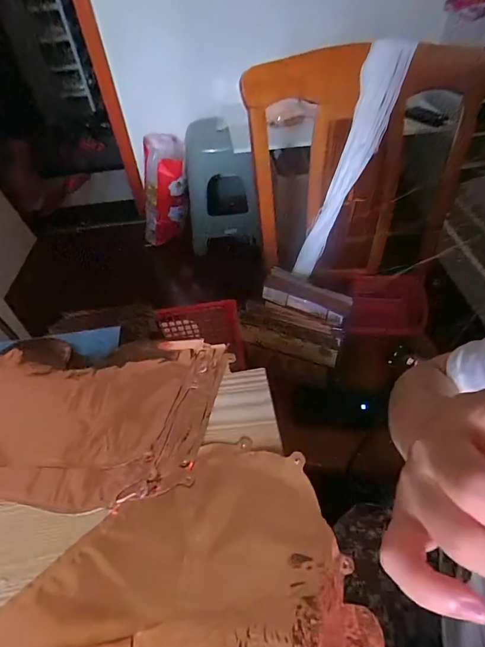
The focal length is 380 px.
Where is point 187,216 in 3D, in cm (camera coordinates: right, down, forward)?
(-27.1, -52.2, 184.1)

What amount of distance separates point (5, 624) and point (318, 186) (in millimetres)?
1036

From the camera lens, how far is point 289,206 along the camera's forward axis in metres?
1.94

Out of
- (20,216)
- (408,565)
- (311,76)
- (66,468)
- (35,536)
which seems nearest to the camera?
(408,565)

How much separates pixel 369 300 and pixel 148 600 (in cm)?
83.0

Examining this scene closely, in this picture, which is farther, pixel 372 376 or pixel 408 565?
pixel 372 376

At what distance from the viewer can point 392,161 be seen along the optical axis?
34.46 inches

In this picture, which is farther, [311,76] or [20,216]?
[20,216]

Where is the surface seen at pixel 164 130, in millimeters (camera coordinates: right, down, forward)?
(-378, -934, 1831)

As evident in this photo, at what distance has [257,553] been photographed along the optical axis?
0.34 metres

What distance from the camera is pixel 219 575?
0.32 m

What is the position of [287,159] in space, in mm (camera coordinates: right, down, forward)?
(199, -718, 1653)

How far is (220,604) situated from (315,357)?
47.6 cm

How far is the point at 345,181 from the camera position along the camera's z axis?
0.84 metres

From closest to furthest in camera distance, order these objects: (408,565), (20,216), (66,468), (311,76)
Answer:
(408,565)
(66,468)
(311,76)
(20,216)

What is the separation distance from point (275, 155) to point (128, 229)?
0.82 m

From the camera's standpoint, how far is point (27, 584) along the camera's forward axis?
33.1cm

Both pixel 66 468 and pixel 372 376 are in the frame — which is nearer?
pixel 66 468

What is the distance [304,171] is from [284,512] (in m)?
1.65

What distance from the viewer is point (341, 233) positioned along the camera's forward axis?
895mm

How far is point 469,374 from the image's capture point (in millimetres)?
337

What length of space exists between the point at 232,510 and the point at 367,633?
0.14 metres

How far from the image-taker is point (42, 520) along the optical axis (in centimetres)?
36.2
